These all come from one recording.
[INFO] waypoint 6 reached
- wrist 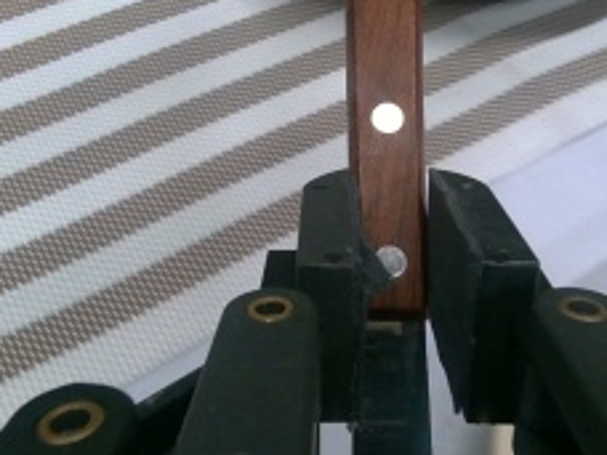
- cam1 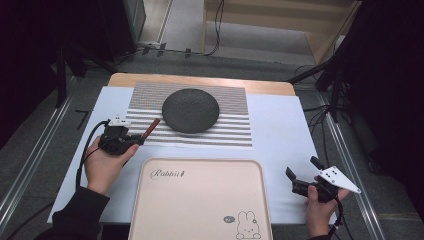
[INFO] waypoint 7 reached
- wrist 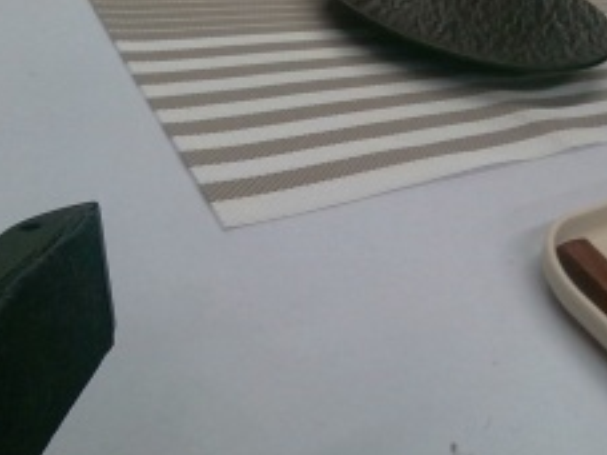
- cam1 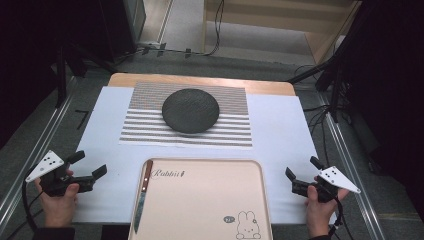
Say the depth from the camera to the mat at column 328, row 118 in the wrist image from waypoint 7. 28.1 cm
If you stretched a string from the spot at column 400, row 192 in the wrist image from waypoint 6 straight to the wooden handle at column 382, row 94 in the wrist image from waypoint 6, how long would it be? 1.8 cm
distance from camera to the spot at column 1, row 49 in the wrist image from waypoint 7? 28.5 cm
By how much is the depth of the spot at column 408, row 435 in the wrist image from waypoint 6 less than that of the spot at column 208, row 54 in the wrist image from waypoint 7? 22.1 cm
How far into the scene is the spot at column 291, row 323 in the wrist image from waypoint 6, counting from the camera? 7.2 cm
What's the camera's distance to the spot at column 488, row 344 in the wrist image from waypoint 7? 19.2 cm
